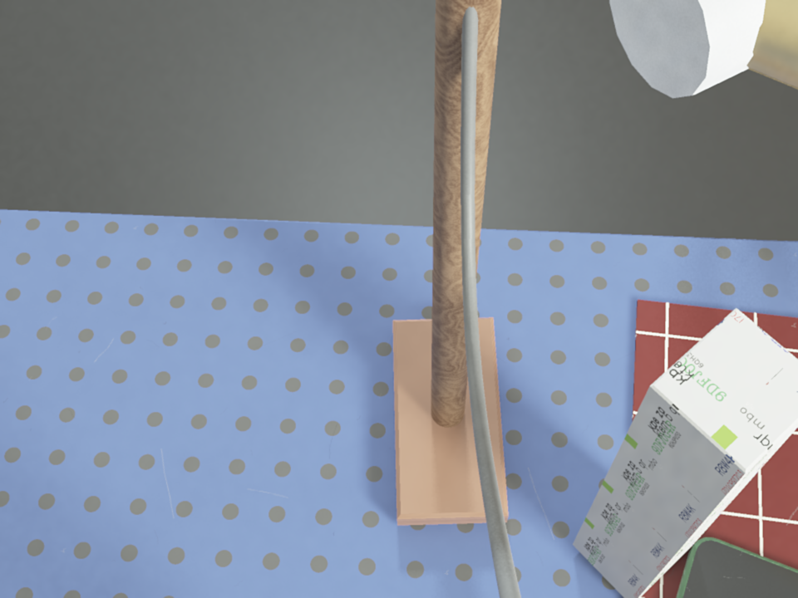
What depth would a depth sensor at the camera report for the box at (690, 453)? around 33.6 centimetres
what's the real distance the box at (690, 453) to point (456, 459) around 19.3 centimetres
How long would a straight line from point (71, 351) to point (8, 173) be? around 133.6 centimetres
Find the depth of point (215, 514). around 51.8 centimetres
